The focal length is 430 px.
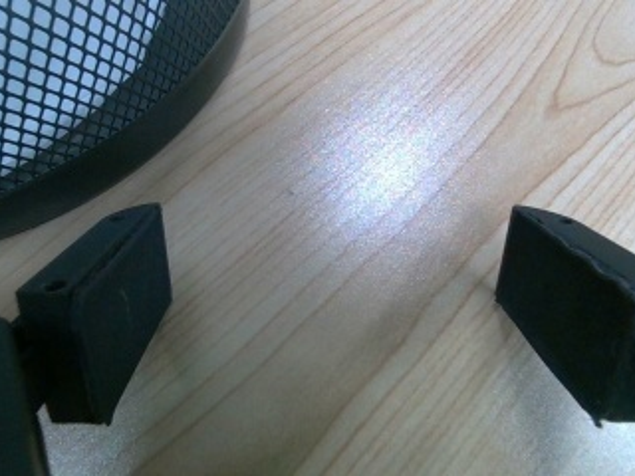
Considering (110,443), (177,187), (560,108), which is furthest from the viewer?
(560,108)

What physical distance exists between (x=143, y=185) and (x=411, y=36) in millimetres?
101

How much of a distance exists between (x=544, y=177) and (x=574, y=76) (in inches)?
1.73

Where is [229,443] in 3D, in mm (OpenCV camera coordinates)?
(-20, 45, 94)

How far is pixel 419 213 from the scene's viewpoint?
0.393 ft

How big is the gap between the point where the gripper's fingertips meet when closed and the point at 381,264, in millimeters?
11

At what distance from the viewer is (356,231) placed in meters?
0.117

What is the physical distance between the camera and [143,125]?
112 mm

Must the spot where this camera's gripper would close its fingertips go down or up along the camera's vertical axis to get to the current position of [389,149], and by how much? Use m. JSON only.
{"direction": "up", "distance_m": 0.028}

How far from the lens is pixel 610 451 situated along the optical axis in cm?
10.0

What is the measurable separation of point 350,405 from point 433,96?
0.096 meters

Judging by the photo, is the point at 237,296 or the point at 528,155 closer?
the point at 237,296

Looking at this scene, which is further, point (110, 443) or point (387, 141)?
point (387, 141)

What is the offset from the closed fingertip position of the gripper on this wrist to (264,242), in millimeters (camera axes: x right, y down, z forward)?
(-21, -1, 2)

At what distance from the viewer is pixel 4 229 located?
0.106 m

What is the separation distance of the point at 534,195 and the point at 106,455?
12.8 centimetres

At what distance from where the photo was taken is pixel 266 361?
102 mm

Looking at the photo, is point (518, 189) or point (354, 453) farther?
point (518, 189)

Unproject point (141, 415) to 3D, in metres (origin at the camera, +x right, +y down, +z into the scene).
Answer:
(-0.039, 0.040, 0.095)

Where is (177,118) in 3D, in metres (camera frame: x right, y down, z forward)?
(-0.040, -0.034, 0.122)

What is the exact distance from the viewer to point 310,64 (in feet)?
0.456

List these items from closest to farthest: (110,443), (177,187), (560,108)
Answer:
1. (110,443)
2. (177,187)
3. (560,108)

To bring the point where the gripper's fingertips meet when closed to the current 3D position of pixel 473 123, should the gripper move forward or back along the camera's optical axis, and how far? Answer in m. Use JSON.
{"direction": "forward", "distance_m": 0.022}

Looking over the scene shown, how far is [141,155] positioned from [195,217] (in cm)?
2.3

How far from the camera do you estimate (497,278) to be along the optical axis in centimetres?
11.4

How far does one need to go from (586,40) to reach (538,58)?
2.1 centimetres

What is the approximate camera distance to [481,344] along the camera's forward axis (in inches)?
4.21
